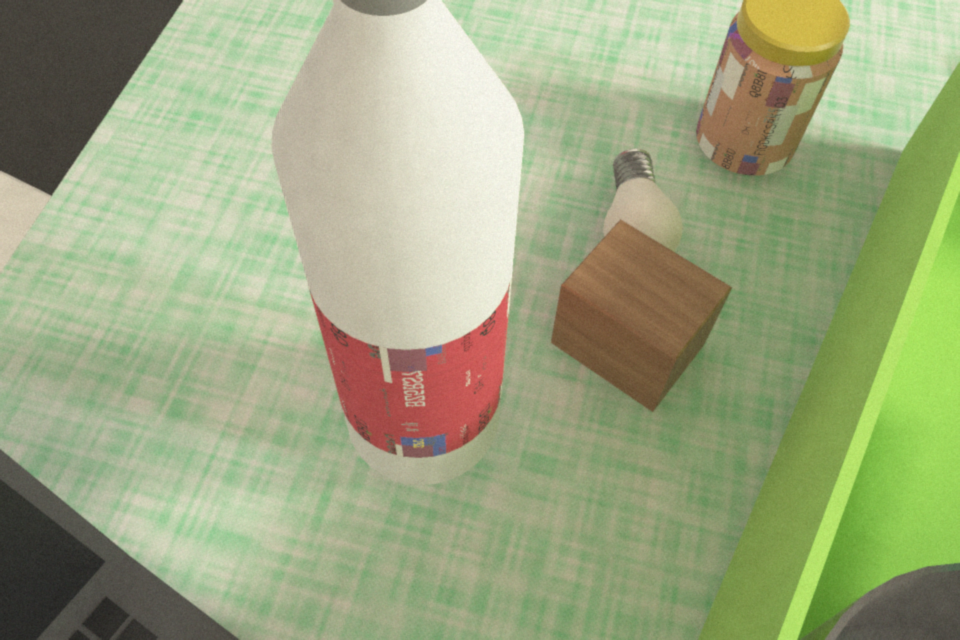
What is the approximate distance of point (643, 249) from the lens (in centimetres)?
48.6

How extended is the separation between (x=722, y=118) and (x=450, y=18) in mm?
347

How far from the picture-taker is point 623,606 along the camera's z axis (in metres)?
0.450

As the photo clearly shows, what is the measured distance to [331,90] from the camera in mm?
264

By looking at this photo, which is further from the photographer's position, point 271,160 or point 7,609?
point 271,160

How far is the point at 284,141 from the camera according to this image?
0.948 ft

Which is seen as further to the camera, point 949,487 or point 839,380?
point 949,487

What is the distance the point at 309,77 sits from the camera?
0.893 ft

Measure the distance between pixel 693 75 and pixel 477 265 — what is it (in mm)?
404

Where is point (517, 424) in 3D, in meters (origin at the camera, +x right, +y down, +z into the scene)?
(0.022, 0.060, 0.502)

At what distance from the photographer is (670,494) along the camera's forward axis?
0.482 m

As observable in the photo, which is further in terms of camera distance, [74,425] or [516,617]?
[74,425]

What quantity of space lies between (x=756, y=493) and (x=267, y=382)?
0.286m

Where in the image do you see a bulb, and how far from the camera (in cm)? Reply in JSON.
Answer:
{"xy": [642, 200], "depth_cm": 52.7}

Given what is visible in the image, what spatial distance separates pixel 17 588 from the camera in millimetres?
397

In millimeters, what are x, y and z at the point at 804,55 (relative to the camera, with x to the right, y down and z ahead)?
(188, -153, 505)

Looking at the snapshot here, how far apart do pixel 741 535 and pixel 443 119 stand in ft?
1.012

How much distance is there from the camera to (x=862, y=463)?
0.489 meters

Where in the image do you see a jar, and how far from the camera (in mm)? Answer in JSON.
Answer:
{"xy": [770, 82], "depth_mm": 523}
